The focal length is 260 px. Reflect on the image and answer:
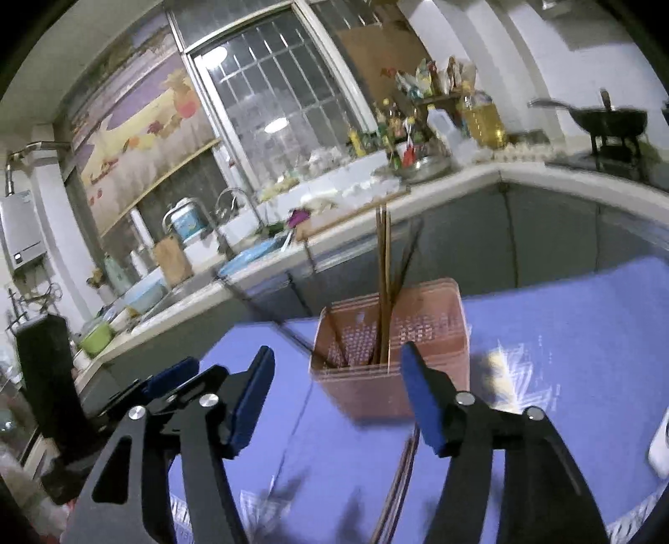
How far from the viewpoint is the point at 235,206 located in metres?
1.23

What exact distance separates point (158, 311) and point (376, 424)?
3.766 feet

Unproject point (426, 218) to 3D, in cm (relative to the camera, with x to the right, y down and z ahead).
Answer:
(26.3, -20.0, 70.3)

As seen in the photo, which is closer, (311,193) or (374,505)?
(374,505)

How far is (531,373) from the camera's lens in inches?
9.24

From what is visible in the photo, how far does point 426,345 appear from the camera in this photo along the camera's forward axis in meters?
0.25

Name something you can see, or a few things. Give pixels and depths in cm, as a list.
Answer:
- cloth (362, 470): 23.4 cm

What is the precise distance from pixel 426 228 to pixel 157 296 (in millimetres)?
1326

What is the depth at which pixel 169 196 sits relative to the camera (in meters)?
1.17

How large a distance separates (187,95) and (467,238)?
1.52 meters

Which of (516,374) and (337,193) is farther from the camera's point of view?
(337,193)

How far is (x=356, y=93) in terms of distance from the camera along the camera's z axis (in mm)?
1029

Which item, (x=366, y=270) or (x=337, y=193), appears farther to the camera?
(x=337, y=193)

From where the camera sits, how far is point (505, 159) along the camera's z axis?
0.69 meters

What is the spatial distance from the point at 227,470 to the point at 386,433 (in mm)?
241

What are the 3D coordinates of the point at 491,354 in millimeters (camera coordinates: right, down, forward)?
(207, 89, 290)

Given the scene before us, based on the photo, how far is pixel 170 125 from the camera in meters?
0.98

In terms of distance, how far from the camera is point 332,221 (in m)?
0.78
